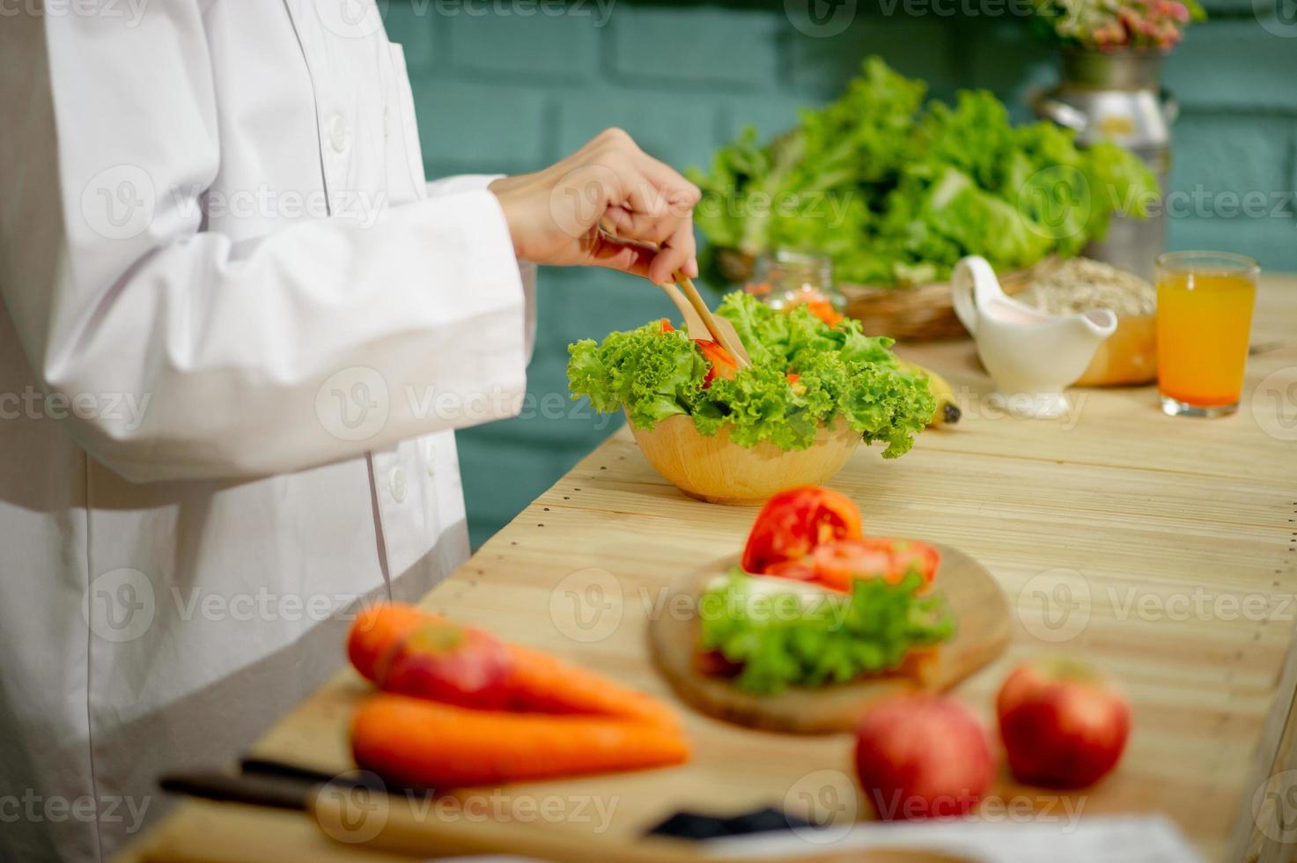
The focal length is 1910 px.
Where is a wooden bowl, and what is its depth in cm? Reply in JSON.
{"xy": [740, 463], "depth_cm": 124.4}
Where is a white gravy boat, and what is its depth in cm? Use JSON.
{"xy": [1026, 342], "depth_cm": 141.8}
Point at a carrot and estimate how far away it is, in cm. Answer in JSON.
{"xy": [497, 744], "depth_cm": 97.9}
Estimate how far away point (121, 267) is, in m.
1.099
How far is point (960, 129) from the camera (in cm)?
173.0
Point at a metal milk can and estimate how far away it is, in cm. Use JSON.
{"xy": [1124, 123], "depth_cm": 173.8}
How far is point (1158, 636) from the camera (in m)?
1.101
